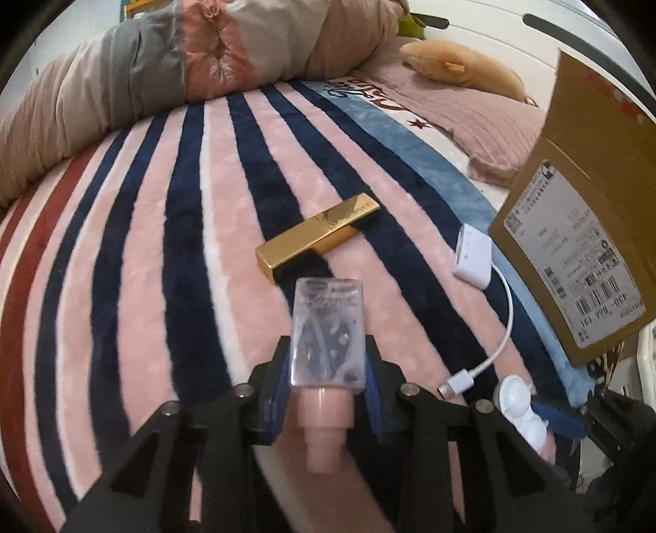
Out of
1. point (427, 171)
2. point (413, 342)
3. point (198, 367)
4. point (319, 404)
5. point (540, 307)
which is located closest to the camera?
point (319, 404)

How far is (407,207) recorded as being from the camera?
0.632 feet

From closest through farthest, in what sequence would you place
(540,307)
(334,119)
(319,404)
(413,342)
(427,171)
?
(319,404) < (413,342) < (540,307) < (427,171) < (334,119)

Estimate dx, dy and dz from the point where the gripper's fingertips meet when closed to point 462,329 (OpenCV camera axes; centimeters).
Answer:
(8.3, -0.3, 0.6)

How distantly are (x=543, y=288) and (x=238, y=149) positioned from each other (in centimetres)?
31.0

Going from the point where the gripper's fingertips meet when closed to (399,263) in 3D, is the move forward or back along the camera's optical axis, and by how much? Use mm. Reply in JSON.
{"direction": "forward", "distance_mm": 29}

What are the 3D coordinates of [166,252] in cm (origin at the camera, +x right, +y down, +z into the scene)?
(-10.9, -1.7, 14.5)

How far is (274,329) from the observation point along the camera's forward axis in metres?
0.127

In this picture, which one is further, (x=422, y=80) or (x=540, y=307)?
(x=422, y=80)

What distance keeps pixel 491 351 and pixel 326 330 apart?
4.32 inches

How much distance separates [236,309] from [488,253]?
0.177 m

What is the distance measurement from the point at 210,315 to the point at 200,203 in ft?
0.321

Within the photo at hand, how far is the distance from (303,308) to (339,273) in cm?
4.7

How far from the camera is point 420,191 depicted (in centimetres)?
20.7

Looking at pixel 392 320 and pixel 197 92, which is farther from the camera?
pixel 197 92

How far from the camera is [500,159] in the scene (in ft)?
0.709

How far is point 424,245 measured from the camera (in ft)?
0.562

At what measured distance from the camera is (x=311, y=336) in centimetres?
10.1

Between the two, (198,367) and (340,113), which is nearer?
(198,367)

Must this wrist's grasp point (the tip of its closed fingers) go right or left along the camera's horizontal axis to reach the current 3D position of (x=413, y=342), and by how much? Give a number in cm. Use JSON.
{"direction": "right", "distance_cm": 4.8}

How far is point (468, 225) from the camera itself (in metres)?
0.176

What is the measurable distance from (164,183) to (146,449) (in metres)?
0.221

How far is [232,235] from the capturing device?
0.158 meters

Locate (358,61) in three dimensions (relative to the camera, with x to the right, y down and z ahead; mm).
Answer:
(70, -486, 409)

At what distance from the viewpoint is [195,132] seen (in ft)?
0.832

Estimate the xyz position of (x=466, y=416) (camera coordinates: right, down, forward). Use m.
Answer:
(0.046, 0.046, 0.065)

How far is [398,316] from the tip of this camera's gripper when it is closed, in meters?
0.043
